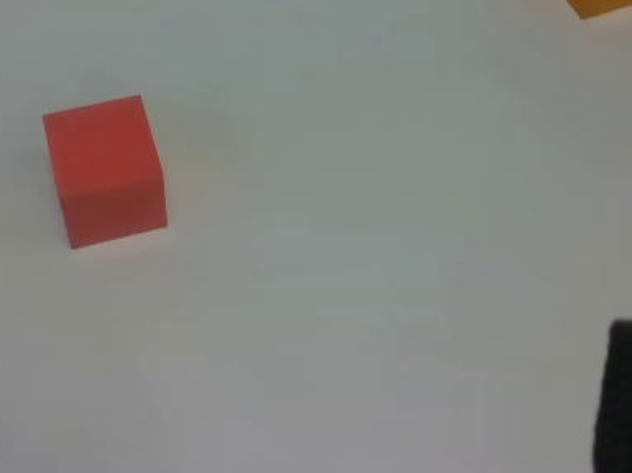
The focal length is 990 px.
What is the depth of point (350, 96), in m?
0.455
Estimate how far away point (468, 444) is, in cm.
36.1
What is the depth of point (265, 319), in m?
0.388
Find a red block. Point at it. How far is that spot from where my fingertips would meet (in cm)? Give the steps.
Where the fingertips would meet: pixel (300, 354), depth ≈ 12.4 cm
Red block: pixel (102, 145), depth ≈ 38.6 cm
Ahead = object depth − fingertip depth = 38.6 − 12.4 = 26.2 cm
Right of the fingertips ≈ -7.0 cm
Down from the fingertips ≈ -1.7 cm
Straight-line distance = √(ahead² + right² + down²) = √(26.2² + (-7.0)² + (-1.7)²) = 27.2 cm
